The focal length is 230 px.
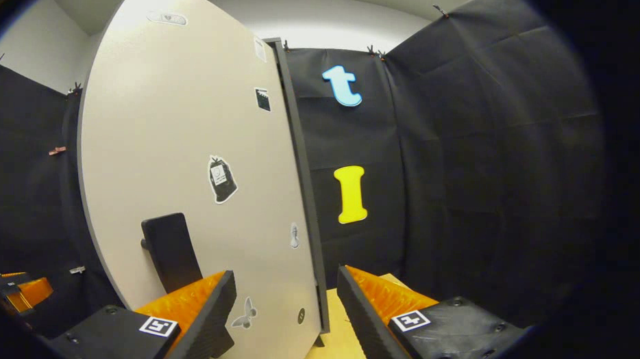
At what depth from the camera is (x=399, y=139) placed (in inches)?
42.94

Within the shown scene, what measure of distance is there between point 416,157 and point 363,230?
483 mm

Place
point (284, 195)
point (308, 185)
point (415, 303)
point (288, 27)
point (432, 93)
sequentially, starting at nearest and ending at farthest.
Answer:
point (415, 303) < point (284, 195) < point (308, 185) < point (432, 93) < point (288, 27)

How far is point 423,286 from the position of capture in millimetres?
997

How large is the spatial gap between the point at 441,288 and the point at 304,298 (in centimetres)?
91.0

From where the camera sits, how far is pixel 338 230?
104.0 centimetres

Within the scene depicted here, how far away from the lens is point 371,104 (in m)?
1.03

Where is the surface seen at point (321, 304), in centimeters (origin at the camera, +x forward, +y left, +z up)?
(44.9, -1.9, -33.9)

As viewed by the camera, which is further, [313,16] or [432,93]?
[313,16]

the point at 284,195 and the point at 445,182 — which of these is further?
the point at 445,182

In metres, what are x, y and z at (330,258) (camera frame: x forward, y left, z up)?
(1.044, -0.067, -0.452)

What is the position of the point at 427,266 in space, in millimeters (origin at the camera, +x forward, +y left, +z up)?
(988, -591, -514)

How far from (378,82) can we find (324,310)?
115.7cm

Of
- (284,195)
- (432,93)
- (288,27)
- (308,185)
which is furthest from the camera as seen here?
(288,27)

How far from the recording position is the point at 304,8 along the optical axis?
99.0cm

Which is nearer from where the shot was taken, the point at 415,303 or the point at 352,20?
the point at 415,303

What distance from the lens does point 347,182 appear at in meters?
1.03

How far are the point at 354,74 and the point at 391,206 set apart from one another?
2.594 ft

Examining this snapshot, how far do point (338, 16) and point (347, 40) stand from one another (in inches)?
10.53

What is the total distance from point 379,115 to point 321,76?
365mm

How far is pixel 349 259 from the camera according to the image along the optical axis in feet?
3.52

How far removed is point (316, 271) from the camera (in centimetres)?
42.3

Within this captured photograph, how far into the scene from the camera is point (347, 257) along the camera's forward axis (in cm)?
107.0
